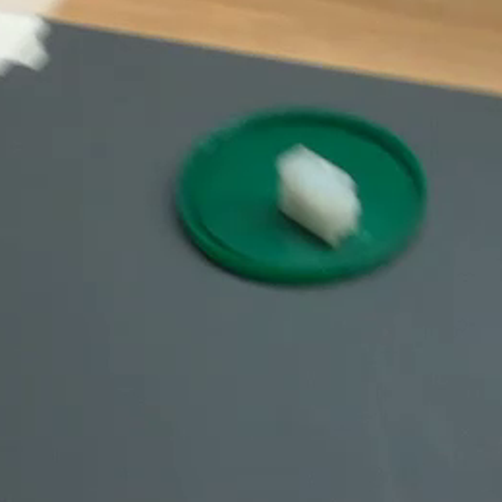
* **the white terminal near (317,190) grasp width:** 23 millimetres.
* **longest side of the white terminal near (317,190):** 34 millimetres.
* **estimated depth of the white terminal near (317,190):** 391 millimetres.
